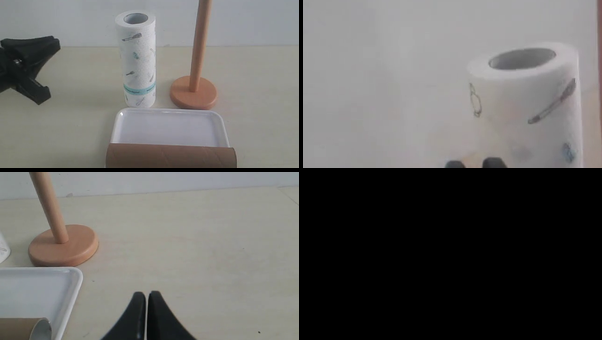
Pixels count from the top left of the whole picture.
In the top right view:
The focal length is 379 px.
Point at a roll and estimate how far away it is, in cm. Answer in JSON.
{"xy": [536, 111], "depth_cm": 23.9}
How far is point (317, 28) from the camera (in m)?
0.447
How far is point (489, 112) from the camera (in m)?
0.248
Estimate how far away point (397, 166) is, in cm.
55.9
